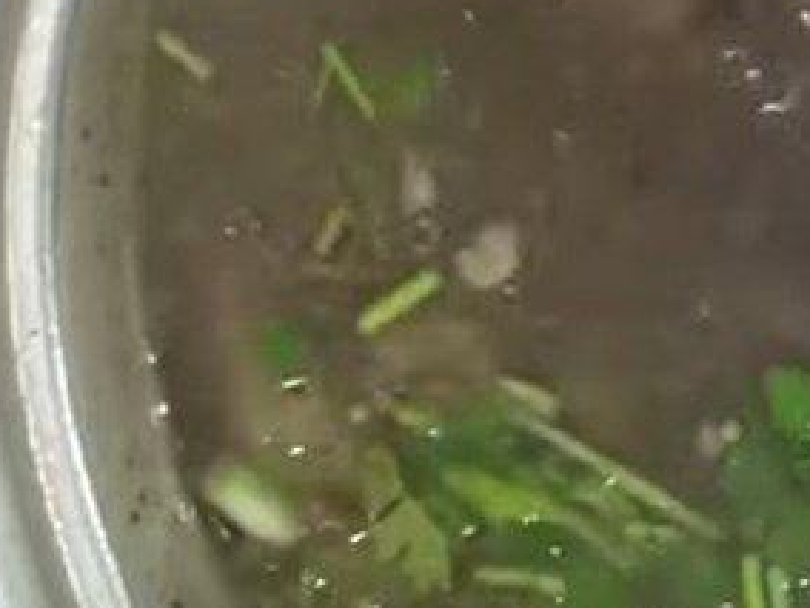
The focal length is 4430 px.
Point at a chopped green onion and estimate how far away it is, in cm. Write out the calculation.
Pixel: (608, 466)
Edges: (503, 392), (720, 538)
Apparent span = sqrt((720 - 503)^2 + (538 - 392)^2) = 262 px
Physical span ≈ 2.9 cm
Depth = focal length * physical span / apparent span = 4430 * 2.9 / 262 = 49.0 cm
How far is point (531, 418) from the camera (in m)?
0.491
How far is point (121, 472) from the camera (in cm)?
48.6
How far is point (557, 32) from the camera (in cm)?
48.7
